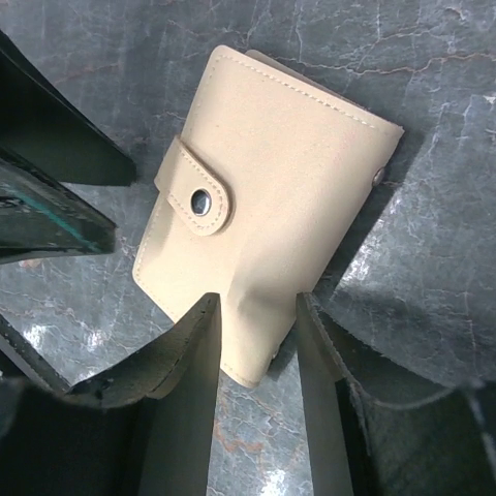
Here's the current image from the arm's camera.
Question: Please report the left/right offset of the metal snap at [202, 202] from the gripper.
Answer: Left 2.1 centimeters.

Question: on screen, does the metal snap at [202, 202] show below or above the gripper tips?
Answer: Above.

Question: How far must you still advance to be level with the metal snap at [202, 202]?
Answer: 3.7 centimeters.

